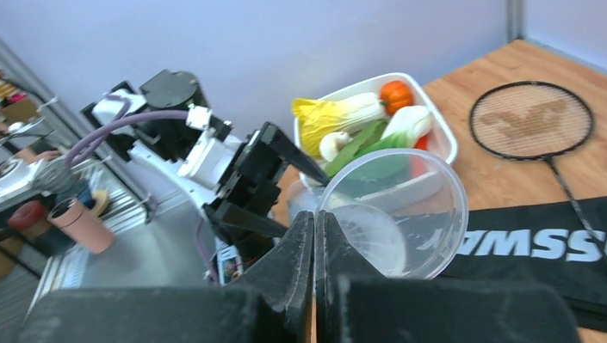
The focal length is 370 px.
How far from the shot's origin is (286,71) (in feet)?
2.784

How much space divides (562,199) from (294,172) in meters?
0.486

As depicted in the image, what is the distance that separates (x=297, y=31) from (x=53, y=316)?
0.832 meters

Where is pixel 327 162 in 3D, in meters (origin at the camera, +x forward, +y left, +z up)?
(0.782, -0.052, 0.020)

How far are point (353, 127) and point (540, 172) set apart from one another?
1.187ft

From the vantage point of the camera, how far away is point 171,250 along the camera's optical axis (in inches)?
31.39

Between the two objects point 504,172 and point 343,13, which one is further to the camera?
point 343,13

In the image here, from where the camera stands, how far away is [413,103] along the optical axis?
2.575ft

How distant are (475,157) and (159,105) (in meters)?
0.547

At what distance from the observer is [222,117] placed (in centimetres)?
87.4

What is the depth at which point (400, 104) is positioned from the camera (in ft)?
2.570

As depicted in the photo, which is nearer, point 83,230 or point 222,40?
point 222,40

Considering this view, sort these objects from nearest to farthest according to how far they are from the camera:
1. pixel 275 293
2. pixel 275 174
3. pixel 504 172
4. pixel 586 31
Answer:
pixel 275 293, pixel 275 174, pixel 504 172, pixel 586 31

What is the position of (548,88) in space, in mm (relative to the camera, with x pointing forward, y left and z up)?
(716, -488, 167)

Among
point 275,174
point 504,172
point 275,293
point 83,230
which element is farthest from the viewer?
point 83,230

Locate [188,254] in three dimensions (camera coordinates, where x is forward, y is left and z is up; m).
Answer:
(0.768, 0.235, -0.171)

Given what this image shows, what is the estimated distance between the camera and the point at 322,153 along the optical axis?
767mm

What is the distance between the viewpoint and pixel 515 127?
2.212 feet

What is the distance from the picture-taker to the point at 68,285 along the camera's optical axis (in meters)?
0.846

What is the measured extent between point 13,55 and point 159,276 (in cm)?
49.4

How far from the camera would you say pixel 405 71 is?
0.920 metres

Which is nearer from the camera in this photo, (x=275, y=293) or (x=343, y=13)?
(x=275, y=293)
